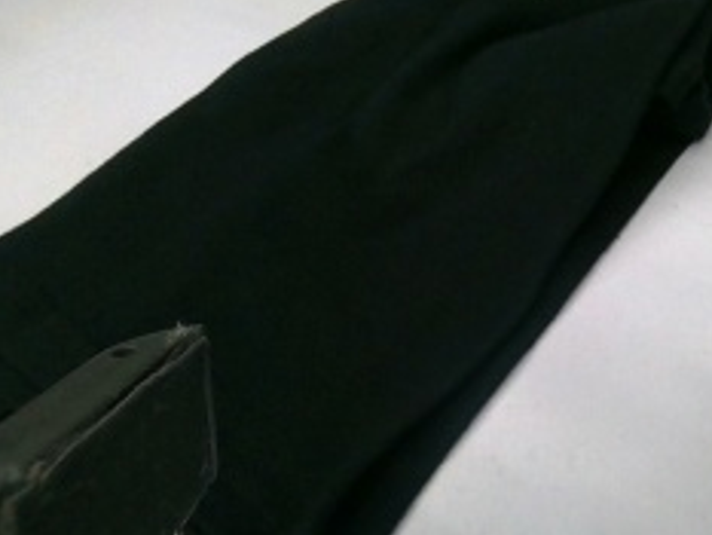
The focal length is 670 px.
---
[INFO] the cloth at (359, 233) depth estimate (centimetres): 23.2
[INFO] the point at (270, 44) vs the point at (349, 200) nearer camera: point at (349, 200)
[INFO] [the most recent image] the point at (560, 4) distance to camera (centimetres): 26.8
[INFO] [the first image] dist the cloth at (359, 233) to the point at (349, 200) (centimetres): 1.9
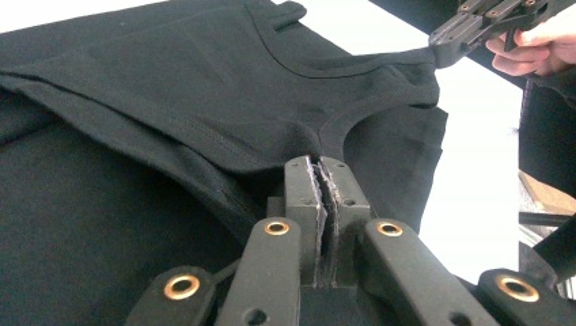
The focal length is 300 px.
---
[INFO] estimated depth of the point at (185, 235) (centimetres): 15.6
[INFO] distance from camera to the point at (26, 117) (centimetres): 16.7
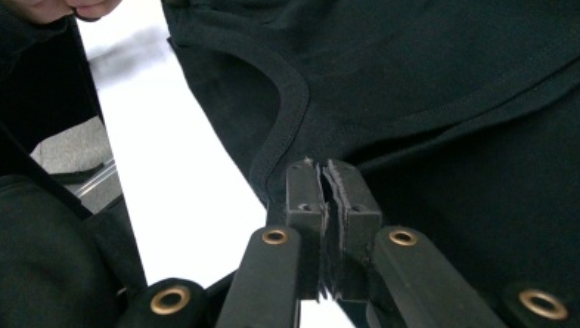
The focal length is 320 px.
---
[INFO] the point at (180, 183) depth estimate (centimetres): 22.2
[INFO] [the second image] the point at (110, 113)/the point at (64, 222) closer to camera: point at (64, 222)
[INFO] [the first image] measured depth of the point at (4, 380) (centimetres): 22.7
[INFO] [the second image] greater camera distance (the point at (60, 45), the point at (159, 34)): point at (159, 34)
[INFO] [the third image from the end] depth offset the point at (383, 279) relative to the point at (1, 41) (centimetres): -27.1
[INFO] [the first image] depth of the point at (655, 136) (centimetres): 21.7
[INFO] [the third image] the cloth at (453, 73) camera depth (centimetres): 19.2
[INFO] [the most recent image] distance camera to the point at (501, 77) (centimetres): 17.8
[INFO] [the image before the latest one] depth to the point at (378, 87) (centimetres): 23.7
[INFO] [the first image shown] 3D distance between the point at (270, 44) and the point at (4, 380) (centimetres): 17.0
